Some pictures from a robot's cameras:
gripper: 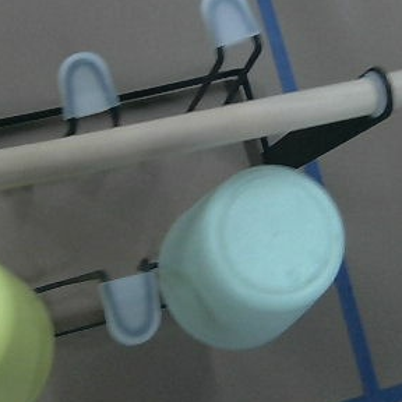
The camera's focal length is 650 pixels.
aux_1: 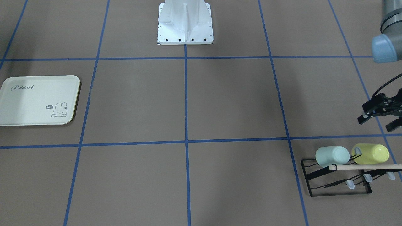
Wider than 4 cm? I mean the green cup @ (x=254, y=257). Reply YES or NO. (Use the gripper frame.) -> YES
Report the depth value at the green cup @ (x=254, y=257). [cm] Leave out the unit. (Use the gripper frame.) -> 25.1
